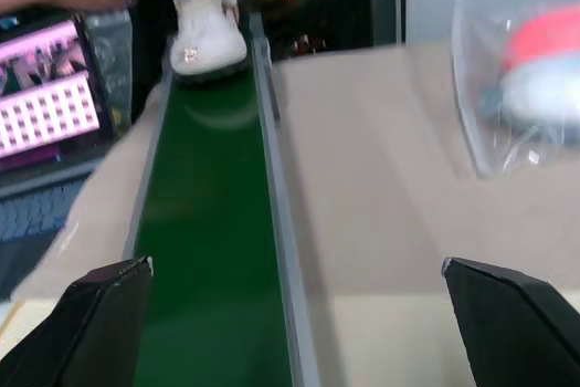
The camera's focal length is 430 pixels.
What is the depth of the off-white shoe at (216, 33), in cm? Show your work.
Actual size ≈ 5.7 cm
Edge pixels: (178, 33), (240, 33)
Size in pixels = 240 - 178 = 62 px
Distance = focal length · actual size / size in pixels = 430 · 5.7 / 62 = 39.5 cm
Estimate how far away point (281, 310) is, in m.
0.19
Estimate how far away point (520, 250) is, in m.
0.26
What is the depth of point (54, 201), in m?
0.55
